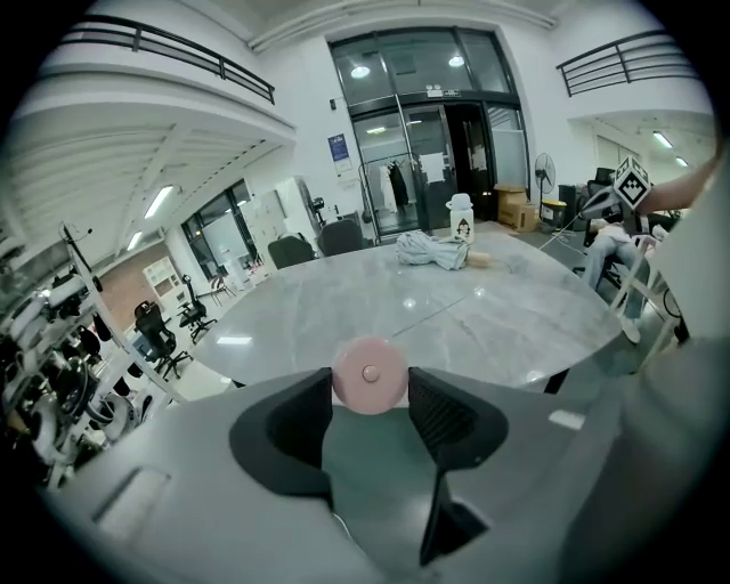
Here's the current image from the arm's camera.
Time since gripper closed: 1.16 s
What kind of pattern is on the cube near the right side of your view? It has a black-and-white blocky pattern, like a square marker code.
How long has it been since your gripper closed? It has been 1.16 s since my gripper closed.
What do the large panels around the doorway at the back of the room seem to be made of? They seem to be made of glass set in dark frames.
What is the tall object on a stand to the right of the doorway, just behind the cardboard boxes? A standing fan
distance from the point at pixel [371, 373] to the surface at [370, 244] in feet? Just the number. 10.7
